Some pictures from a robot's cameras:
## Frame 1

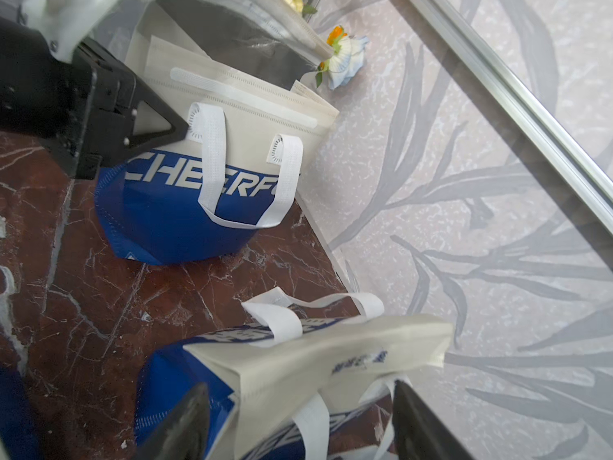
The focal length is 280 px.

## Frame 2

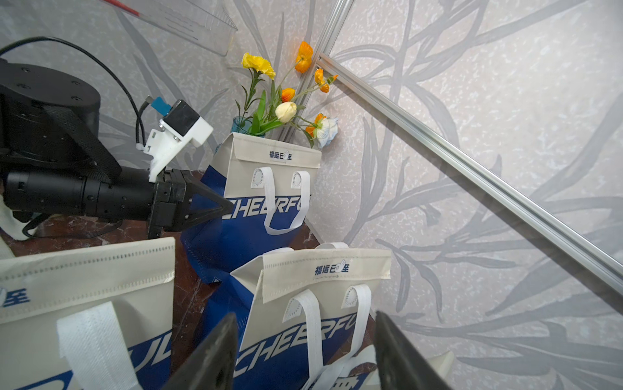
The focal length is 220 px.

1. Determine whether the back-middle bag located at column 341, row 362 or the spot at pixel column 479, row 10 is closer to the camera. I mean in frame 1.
The nearer one is the back-middle bag located at column 341, row 362.
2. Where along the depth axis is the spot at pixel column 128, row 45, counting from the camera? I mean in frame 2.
That's 16.8 inches.
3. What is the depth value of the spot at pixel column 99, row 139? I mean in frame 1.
Looks like 6.8 inches.
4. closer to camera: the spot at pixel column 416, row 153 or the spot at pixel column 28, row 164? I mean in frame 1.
The spot at pixel column 28, row 164, it seems.
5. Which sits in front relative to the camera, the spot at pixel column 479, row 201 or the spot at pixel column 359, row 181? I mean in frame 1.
It looks like the spot at pixel column 479, row 201 is nearer.
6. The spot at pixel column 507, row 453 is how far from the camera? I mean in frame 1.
I'd say 18.2 inches.
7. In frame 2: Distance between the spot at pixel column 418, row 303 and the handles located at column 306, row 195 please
It's about 14.7 inches.
